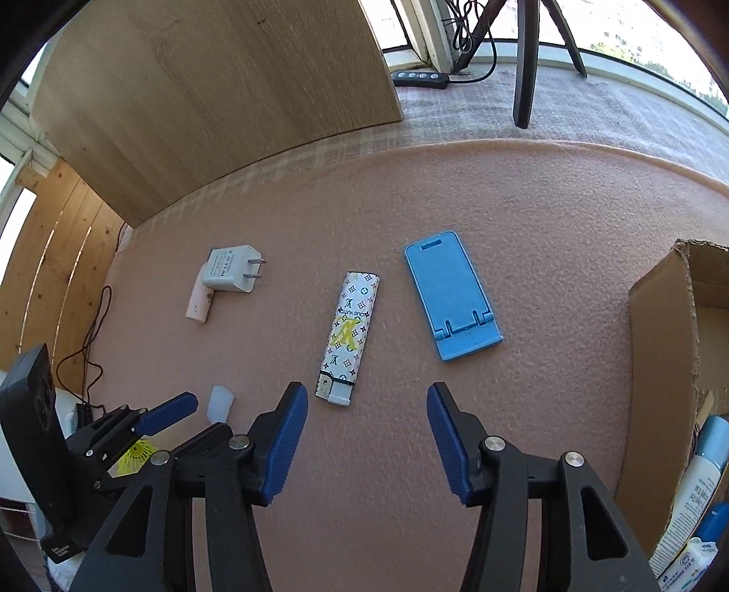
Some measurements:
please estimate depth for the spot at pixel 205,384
It's 210 millimeters away.

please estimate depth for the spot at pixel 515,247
It's 153 millimeters away.

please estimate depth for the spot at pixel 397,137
It's 217 millimeters away.

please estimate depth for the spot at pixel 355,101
It's 208 millimeters away.

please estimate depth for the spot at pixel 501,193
It's 165 millimeters away.

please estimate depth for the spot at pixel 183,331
It's 241 millimeters away.

